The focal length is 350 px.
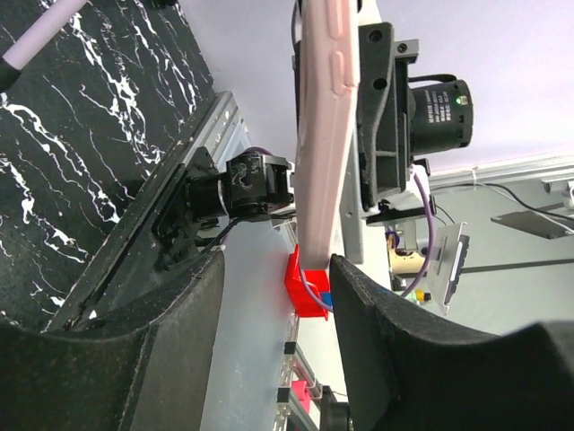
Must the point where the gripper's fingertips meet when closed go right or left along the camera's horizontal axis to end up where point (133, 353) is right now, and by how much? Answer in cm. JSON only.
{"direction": "left", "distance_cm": 2.2}

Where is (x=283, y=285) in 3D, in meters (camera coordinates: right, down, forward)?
(0.009, 0.167, 0.872)

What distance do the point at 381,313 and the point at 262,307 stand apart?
0.66 meters

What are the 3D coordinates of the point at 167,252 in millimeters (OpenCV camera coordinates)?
(-146, 44, 453)

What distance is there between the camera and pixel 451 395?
0.161 feet

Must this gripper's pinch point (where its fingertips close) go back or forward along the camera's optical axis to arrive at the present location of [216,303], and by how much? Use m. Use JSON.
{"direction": "back", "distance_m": 0.020}

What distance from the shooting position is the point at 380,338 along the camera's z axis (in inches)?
2.87

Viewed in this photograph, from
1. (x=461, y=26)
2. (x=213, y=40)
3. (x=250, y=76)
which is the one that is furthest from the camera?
(x=250, y=76)

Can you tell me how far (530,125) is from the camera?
0.66 m

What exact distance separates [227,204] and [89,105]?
19.6cm

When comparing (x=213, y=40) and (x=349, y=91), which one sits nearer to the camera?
(x=349, y=91)

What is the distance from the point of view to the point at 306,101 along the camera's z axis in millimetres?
119

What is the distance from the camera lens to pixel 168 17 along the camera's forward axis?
0.54m

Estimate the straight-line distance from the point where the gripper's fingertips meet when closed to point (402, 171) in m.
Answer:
0.11

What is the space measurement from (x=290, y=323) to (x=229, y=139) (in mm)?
476

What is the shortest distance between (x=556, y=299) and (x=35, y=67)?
3.11 m

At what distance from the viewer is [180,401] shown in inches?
3.32

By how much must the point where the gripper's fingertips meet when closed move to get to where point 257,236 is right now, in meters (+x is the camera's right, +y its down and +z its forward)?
(-0.046, 0.021, 0.604)

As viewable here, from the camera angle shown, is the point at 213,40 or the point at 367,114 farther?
the point at 213,40

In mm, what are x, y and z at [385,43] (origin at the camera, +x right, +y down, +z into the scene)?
(60, -100, 200)

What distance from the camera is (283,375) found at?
2.571 ft

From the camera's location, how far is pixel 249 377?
63.0 centimetres

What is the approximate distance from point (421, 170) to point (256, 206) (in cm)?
26.1

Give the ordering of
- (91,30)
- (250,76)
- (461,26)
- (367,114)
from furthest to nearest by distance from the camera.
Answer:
(250,76)
(461,26)
(91,30)
(367,114)

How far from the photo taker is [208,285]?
0.12 meters

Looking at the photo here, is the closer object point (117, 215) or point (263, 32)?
point (117, 215)

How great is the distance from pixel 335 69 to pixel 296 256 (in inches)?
32.33
